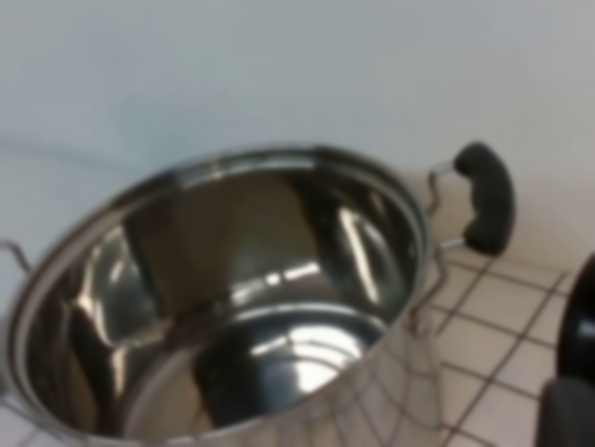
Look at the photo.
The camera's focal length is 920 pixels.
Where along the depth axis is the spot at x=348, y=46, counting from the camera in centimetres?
58.8 centimeters
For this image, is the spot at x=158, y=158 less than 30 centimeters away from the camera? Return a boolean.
False
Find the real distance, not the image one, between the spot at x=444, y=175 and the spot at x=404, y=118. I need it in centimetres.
4.7 centimeters
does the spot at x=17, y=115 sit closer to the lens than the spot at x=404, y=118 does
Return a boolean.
False
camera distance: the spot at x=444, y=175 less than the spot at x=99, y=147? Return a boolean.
True
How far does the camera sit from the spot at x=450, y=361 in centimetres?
56.5 centimeters
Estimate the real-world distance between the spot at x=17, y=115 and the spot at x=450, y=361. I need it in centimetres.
52.2 centimeters
